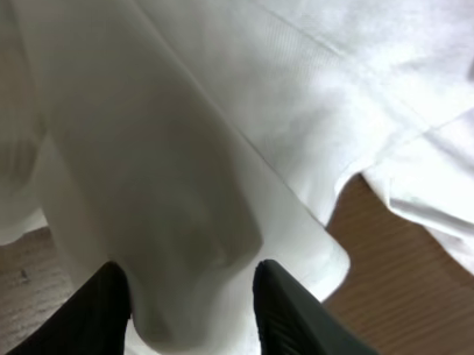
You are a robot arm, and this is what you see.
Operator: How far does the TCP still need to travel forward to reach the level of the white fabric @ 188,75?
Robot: 1.4 centimetres
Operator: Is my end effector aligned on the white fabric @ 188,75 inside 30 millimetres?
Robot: No
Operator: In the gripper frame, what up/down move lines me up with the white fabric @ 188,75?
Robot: Up: 4.9 centimetres
